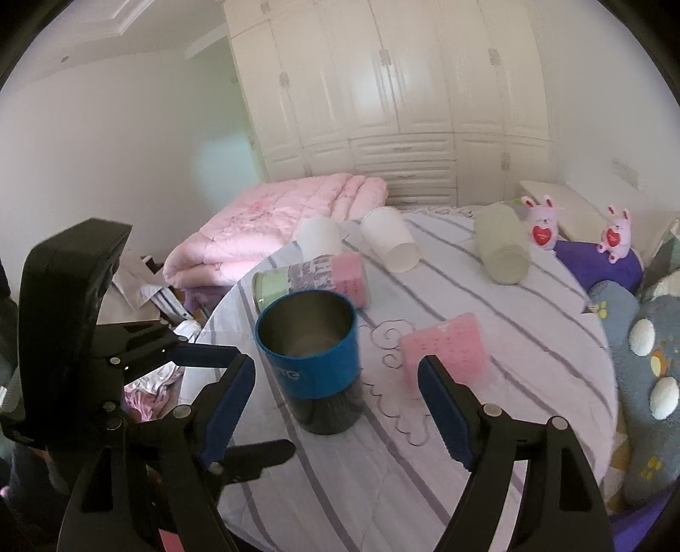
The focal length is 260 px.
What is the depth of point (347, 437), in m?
0.193
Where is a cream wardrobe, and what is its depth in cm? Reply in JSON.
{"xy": [426, 96], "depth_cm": 137.3}
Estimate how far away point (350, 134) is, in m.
1.720
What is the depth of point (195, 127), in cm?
223.0
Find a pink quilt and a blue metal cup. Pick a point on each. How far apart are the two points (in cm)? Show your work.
Pink quilt: pixel (263, 219), depth ≈ 111.0 cm
Blue metal cup: pixel (305, 334), depth ≈ 19.5 cm
Difference across the image ≈ 46.3 cm
Depth difference = 111.0 - 19.5 = 91.5 cm
Total distance = √(difference across the image² + depth difference²) = √(46.3² + 91.5²) = 102.5 cm
